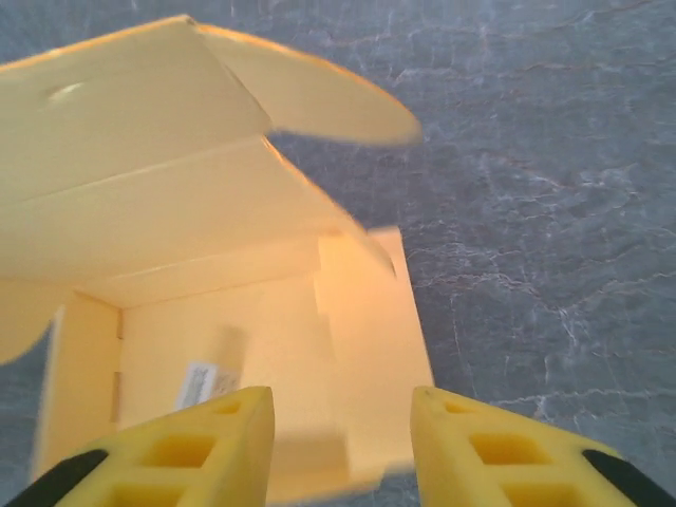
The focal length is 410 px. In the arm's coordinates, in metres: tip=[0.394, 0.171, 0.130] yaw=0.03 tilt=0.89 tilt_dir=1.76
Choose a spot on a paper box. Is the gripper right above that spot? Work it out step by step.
Paper box: pixel (182, 247)
Spot straight below the gripper: (389, 422)
Error right in the picture: about -0.080 m
Error up in the picture: about 0.067 m
Picture right, in the arm's axes = (cos(yaw), sin(yaw)) = (cos(0.03), sin(0.03)) = (1.000, 0.030)
Picture up, in the arm's axes = (-sin(yaw), cos(yaw)) = (-0.030, 1.000)
Move = error right * picture right + error up * picture up = -0.080 * (1.000, 0.030) + 0.067 * (-0.030, 1.000) = (-0.082, 0.065) m
Target = tip + move = (0.394, 0.171) + (-0.082, 0.065) = (0.312, 0.236) m
Length of the move = sqrt((-0.082)^2 + 0.065^2) = 0.105 m
Lined up (within 0.02 m)? 0.105 >= 0.02, so no
